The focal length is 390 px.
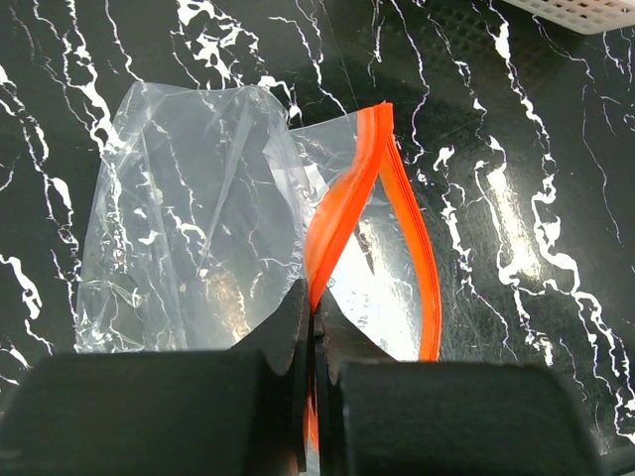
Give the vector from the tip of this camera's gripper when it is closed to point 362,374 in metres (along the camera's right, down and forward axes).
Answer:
(0.006, -0.008, -0.115)

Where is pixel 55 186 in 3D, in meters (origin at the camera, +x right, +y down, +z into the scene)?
(-0.210, -0.044, 0.305)

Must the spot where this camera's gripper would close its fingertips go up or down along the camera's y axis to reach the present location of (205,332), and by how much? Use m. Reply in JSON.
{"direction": "down", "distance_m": 0.054}

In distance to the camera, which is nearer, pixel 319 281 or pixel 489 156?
pixel 319 281

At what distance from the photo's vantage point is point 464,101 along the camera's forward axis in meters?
0.308

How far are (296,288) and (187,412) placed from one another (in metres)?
0.102

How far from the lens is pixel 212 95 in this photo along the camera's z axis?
0.994ft

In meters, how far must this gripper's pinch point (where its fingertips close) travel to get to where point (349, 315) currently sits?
0.170

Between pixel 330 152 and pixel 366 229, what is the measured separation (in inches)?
2.67

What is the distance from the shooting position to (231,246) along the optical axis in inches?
12.14

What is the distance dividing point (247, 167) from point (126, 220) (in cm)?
10.5

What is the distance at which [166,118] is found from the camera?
0.303 m

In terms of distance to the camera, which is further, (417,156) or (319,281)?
(417,156)

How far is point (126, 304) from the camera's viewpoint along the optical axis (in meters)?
0.309

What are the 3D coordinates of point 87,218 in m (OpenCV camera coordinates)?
(-0.185, -0.018, 0.307)

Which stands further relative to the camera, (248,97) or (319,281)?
(248,97)

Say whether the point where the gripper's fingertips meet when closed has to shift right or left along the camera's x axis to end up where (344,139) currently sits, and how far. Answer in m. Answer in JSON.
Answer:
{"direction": "right", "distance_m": 0.022}

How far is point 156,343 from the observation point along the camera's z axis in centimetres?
31.2

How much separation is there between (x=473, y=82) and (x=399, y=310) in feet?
0.632

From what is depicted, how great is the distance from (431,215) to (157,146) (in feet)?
0.739

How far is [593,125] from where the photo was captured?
0.311 m

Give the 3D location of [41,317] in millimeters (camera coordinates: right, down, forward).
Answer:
(-226, 62, 311)

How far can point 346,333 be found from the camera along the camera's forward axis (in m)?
0.093

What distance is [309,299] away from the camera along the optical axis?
4.75 inches

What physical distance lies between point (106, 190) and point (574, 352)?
0.408 meters
